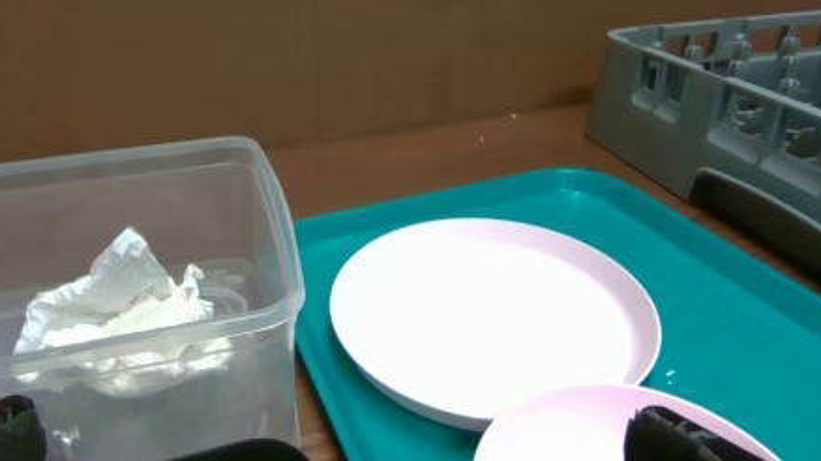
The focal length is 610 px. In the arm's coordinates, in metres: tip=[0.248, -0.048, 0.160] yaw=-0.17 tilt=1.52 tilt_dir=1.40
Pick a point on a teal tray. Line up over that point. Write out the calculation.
Teal tray: pixel (771, 355)
Going straight down, the gripper lands: below the picture
Offset right in the picture ≈ 0.239 m
Offset up in the picture ≈ 0.190 m
Picture right, in the arm's axes = (cos(yaw), sin(yaw)) = (cos(-0.17), sin(-0.17)) = (0.986, -0.169)
Picture up, in the arm's axes = (-sin(yaw), cos(yaw)) = (0.169, 0.986)
Move = offset right * picture right + offset up * picture up = 0.239 * (0.986, -0.169) + 0.190 * (0.169, 0.986) = (0.268, 0.147) m
Target = tip + move = (0.248, -0.048) + (0.268, 0.147) = (0.516, 0.099) m
Distance to move = sqrt(0.268^2 + 0.147^2) = 0.306 m
Lined up to begin with (within 0.02 m)? 0.306 >= 0.02, so no
